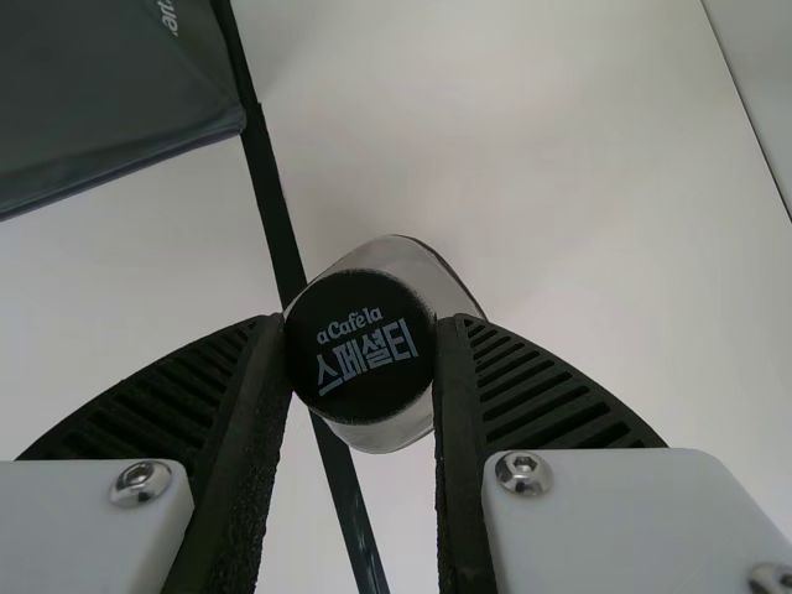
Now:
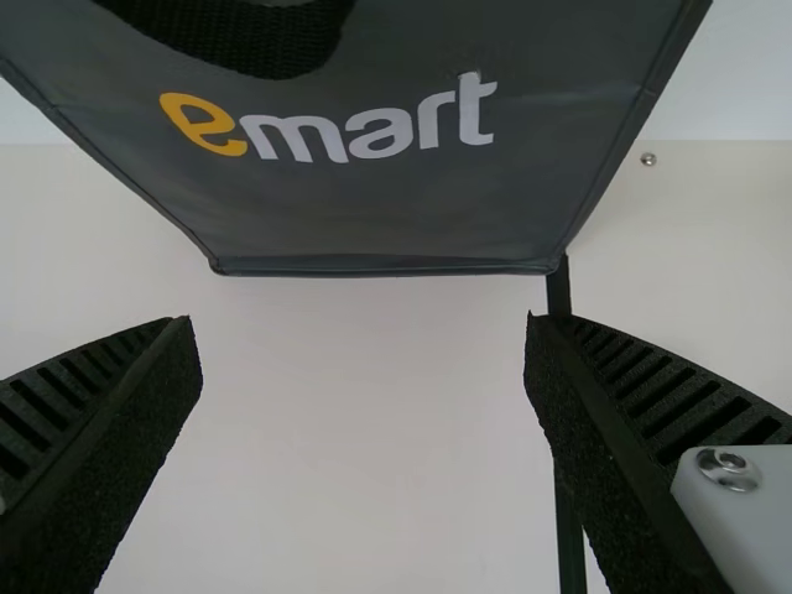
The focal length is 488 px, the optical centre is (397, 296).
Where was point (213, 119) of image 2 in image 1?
out of view
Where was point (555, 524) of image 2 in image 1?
[304, 404]
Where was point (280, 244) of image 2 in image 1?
out of view
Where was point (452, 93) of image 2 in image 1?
out of view
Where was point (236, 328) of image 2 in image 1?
out of view
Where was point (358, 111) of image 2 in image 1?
out of view
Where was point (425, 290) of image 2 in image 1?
[111, 197]
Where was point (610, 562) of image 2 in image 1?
on the gripper
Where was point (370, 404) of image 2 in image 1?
[83, 344]
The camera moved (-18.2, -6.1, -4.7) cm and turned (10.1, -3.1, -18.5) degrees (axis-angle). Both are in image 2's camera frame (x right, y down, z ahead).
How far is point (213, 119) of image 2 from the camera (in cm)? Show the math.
In image 1: out of view, so can't triangulate
Estimated depth ≈ 21.5 cm
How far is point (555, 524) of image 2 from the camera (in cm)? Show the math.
In image 1: (304, 404)
Lens distortion: small
Corrected for the turn = (304, 404) rotated by (-10.1, 3.1, 18.5) degrees = (282, 462)
Parallax in x = 282 − 555 = -273 px
Pixels from centre = 282 − 397 = -115 px
Depth = (focal length × move right − pixels from centre × move ahead) ÷ parallax = (488 × (-18.2) − (-115) × (-4.7)) ÷ (-273) = (-8881.6 − 540.5) ÷ (-273) = -9422.1 ÷ (-273) = 34.5 cm
